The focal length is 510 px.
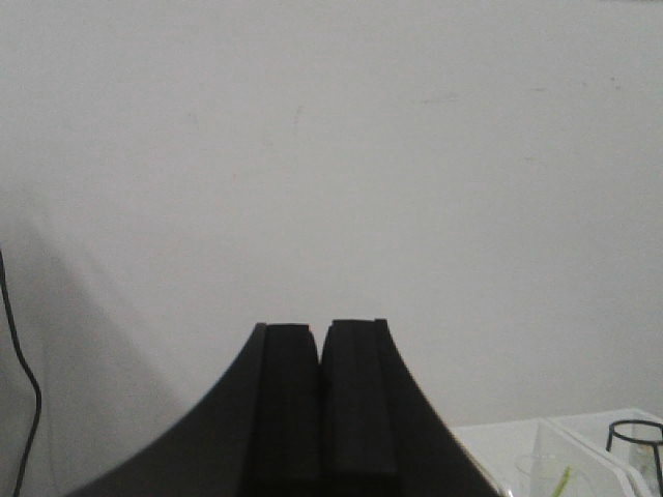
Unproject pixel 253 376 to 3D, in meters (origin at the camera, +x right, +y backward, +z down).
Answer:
(-0.012, -0.091, 0.026)

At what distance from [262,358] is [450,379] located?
0.830 m

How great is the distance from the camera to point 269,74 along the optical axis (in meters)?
0.839

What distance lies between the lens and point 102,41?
81.4 cm

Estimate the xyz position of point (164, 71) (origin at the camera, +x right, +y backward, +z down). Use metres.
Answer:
(-0.255, -0.823, -0.251)

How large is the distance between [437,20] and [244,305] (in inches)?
22.67

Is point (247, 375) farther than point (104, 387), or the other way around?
point (104, 387)

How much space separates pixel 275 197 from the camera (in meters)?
0.838

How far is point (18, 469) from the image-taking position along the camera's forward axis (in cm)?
78.2

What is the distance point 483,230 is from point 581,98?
0.290m

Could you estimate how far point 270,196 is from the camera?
83.7 centimetres

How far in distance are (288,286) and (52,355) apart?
0.378 metres

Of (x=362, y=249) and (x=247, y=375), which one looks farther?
(x=362, y=249)

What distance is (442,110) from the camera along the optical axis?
86.9cm

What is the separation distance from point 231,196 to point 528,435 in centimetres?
59.3

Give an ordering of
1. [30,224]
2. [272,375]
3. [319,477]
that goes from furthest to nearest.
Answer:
[30,224] → [272,375] → [319,477]

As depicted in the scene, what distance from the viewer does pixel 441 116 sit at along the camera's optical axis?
86.9 cm

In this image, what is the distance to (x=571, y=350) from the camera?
890mm

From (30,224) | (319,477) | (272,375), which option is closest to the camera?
(319,477)

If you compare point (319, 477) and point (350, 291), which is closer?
point (319, 477)

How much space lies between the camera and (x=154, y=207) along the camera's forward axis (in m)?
0.818

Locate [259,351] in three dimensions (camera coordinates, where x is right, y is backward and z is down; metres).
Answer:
(-0.012, -0.099, 0.024)

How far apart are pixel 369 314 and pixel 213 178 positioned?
1.107 feet
